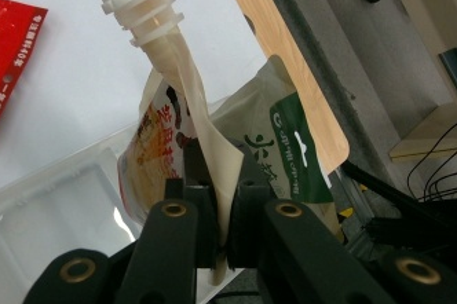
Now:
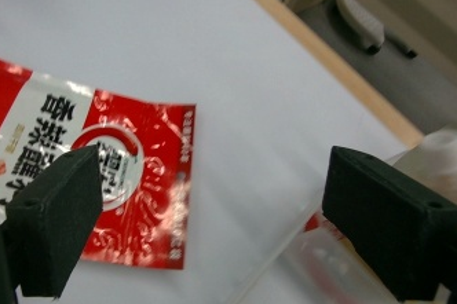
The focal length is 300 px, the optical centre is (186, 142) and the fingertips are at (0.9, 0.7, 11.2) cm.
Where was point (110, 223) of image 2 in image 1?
out of view
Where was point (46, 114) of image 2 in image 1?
out of view
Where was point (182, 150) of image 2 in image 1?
[19, 54]
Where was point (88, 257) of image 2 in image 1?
out of view
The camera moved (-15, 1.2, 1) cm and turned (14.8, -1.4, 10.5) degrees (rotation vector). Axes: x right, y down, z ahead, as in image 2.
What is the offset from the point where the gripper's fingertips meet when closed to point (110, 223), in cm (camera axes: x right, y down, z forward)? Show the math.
Same point in image 1: out of view, so can't triangulate
Depth: about 22.9 cm
Right of the camera = (x - centre x) * depth / focal length = (110 - 186) * 22.9 / 300 = -5.8 cm
Down from the camera = (y - centre y) * depth / focal length = (223 - 142) * 22.9 / 300 = 6.2 cm
Offset = (right, down, depth) - fingertips = (-5.8, 6.2, 22.9) - (0.9, 0.7, 11.2) = (-6.7, 5.5, 11.7) cm
Would the fingertips close on that exact spot? no
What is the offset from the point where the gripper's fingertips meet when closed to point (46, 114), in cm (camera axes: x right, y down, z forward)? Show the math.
Same point in image 1: out of view, so can't triangulate
Depth: about 25.7 cm
Right of the camera = (x - centre x) * depth / focal length = (46 - 186) * 25.7 / 300 = -12.0 cm
Down from the camera = (y - centre y) * depth / focal length = (114 - 142) * 25.7 / 300 = -2.4 cm
Offset = (right, down, depth) - fingertips = (-12.0, -2.4, 25.7) - (0.9, 0.7, 11.2) = (-12.9, -3.1, 14.5) cm
Would the fingertips close on that exact spot? no
